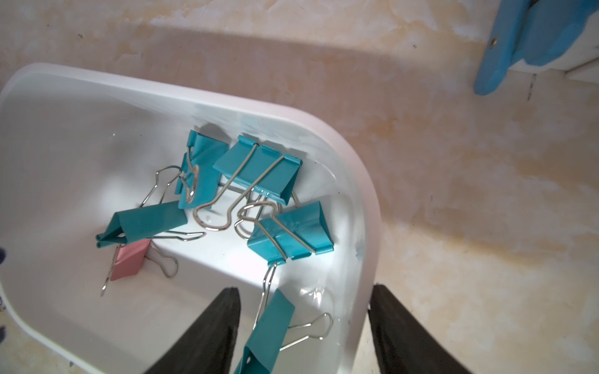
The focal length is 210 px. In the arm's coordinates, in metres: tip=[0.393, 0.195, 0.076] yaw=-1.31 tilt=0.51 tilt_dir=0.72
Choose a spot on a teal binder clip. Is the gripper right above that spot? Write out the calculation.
Teal binder clip: at (294, 234)
Going straight down, the gripper lands at: (320, 255)
Error right in the picture ~ -0.016 m
Error up in the picture ~ 0.019 m
Picture right, in the arm's axes = (cos(yaw), sin(yaw)) = (cos(-1.31), sin(-1.31)) = (0.258, -0.966)
Picture up, in the arm's axes = (-sin(yaw), cos(yaw)) = (0.966, 0.258)
Move = error right * picture right + error up * picture up = -0.016 * (0.258, -0.966) + 0.019 * (0.966, 0.258) = (0.014, 0.020) m
Target = tip + move = (0.393, 0.195) + (0.014, 0.020) = (0.407, 0.215) m
Length of the move = sqrt(0.014**2 + 0.020**2) = 0.024 m
Lined up (within 0.02 m)? 0.024 >= 0.02, so no
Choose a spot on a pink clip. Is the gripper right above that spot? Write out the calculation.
Pink clip: at (132, 253)
Going straight down, the gripper lands at: (320, 255)
Error right in the picture ~ -0.170 m
Error up in the picture ~ -0.009 m
Picture right, in the arm's axes = (cos(yaw), sin(yaw)) = (cos(-1.31), sin(-1.31)) = (0.258, -0.966)
Picture up, in the arm's axes = (-sin(yaw), cos(yaw)) = (0.966, 0.258)
Move = error right * picture right + error up * picture up = -0.170 * (0.258, -0.966) + (-0.009) * (0.966, 0.258) = (-0.053, 0.162) m
Target = tip + move = (0.393, 0.195) + (-0.053, 0.162) = (0.340, 0.357) m
Length of the move = sqrt((-0.053)**2 + 0.162**2) = 0.170 m
Lined up (within 0.02 m)? 0.170 >= 0.02, so no
